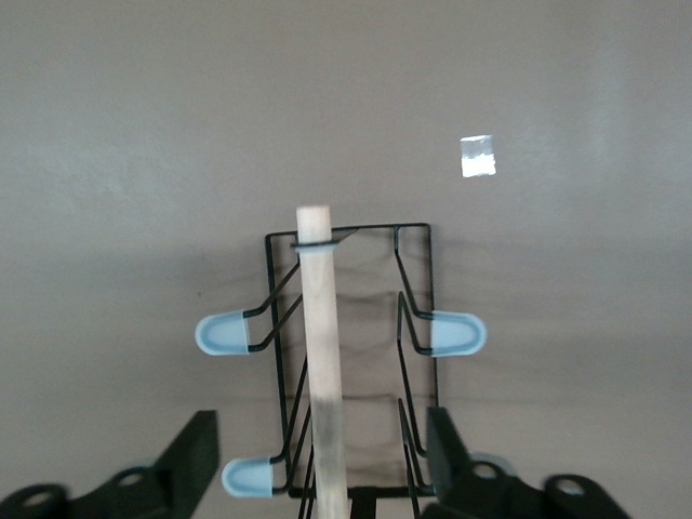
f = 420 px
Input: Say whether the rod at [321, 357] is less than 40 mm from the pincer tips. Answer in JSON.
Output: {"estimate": true}
